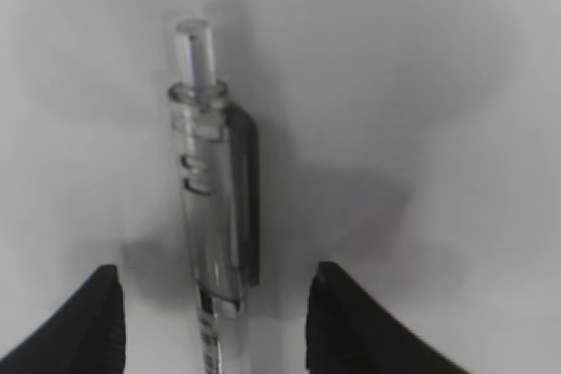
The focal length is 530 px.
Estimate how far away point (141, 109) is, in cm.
10.2
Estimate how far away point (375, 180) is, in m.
0.107
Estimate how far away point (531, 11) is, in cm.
9.0
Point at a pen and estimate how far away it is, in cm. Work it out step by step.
Pixel: (219, 286)
Edges: (183, 220), (259, 210)
Span in pixels = sqrt((259 - 183)^2 + (220 - 210)^2) = 77 px
Actual span ≈ 1.6 cm
Distance from the camera = focal length * actual span / span in pixels = 530 * 1.6 / 77 = 11.0 cm
